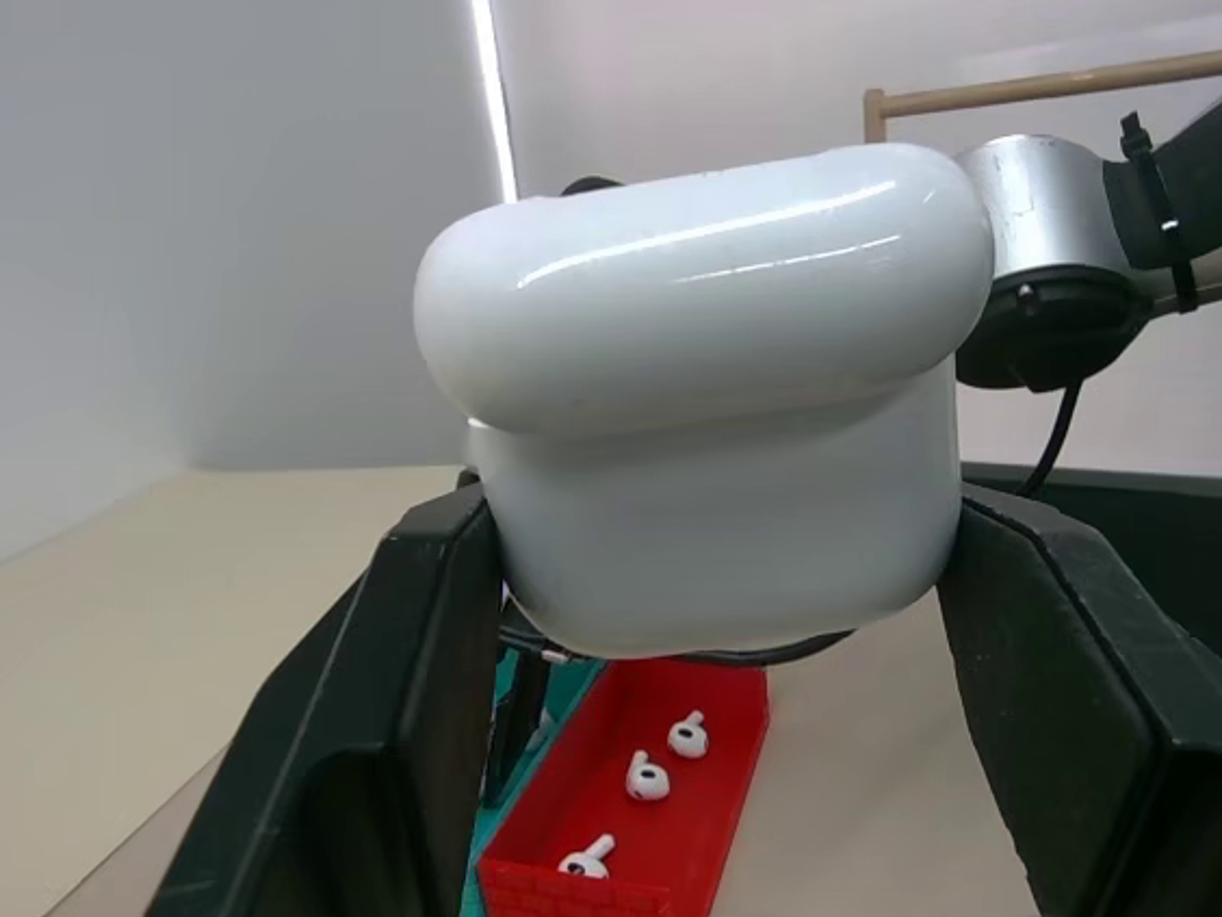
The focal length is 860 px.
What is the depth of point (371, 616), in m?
0.07
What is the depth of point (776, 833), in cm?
29.1
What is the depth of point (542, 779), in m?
0.32
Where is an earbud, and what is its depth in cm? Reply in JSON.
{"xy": [646, 779], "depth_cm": 33.4}
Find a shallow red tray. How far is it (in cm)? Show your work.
Location: (555, 811)
Edges: (536, 775), (730, 836)
Size in pixels = sqrt((730 - 536)^2 + (836 - 775)^2) = 203 px
Physical size ≈ 7.6 cm
Depth = focal length * physical size / size in pixels = 860 * 7.6 / 203 = 32.2 cm
